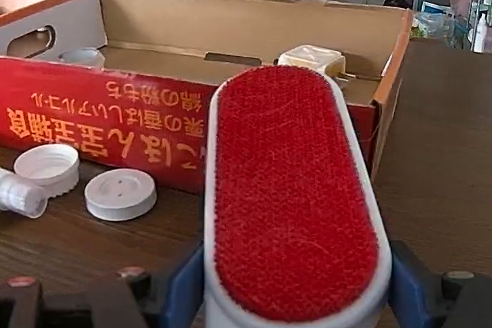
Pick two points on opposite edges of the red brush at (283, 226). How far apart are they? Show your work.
True span ≈ 4.7 cm
Endpoints: (205, 226), (382, 226)
Apparent span = 382 - 205 = 177 px
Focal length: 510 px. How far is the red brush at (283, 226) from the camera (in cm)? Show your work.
Distance from the camera = focal length · true span / apparent span = 510 · 4.7 / 177 = 13.5 cm
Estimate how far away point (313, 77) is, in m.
0.19
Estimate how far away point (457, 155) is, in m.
0.34
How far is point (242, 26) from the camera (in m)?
0.47
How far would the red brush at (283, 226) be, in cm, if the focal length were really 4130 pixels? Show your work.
Distance from the camera = focal length · true span / apparent span = 4130 · 4.7 / 177 = 109.7 cm
